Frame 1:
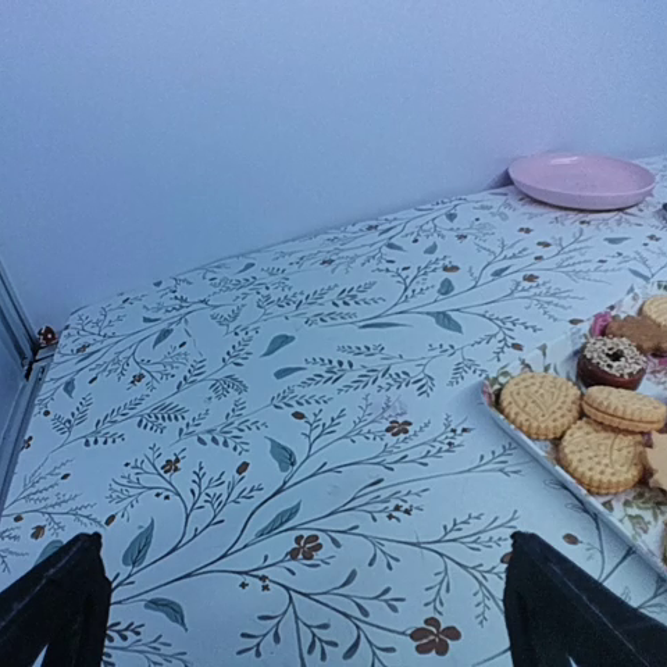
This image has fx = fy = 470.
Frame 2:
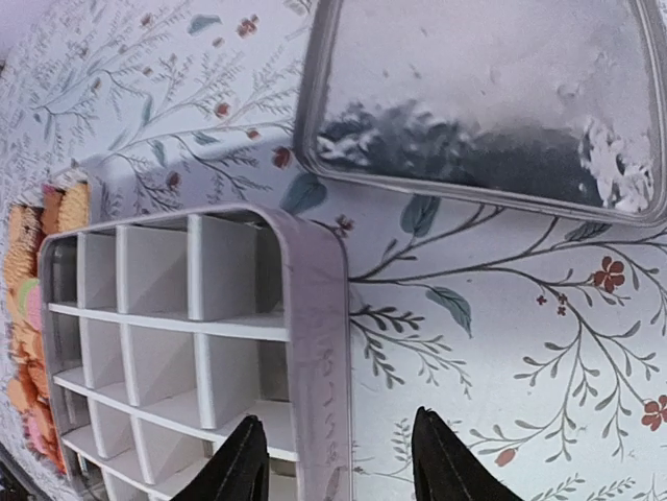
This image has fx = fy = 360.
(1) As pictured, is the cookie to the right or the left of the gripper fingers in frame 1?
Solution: Right.
